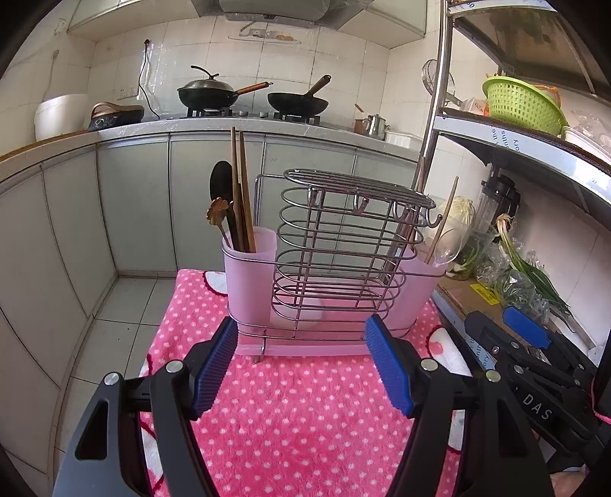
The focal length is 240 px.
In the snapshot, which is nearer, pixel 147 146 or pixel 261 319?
pixel 261 319

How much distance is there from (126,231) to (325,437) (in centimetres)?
114.1

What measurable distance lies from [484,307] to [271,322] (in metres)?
0.480

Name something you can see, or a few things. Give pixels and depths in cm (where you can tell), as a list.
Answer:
- clear spoon (450, 244)
- towel (305, 413): 24.1 cm
- black spoon (224, 183): 22.9 cm
- flower-topped stick (218, 214): 21.4 cm
- rack (335, 263)

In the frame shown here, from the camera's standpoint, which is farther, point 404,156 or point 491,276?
point 404,156

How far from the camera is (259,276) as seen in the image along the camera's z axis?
9.43 inches

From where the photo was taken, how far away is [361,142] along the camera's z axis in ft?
2.987

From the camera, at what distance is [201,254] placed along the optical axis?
41.21 inches

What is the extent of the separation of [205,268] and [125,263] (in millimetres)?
458

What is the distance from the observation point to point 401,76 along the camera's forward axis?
105.0cm

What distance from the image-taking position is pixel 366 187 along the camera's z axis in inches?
8.33

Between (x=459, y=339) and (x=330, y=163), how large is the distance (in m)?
0.821

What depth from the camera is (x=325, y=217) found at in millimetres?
1081

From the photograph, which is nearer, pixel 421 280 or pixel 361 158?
pixel 421 280

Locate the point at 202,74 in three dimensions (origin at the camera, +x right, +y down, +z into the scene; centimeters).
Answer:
(-61.1, -111.2, 99.4)

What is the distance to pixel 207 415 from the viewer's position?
0.697 feet

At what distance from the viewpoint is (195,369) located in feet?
0.240

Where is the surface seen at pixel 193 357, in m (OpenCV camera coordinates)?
(-0.043, 0.039, 0.080)
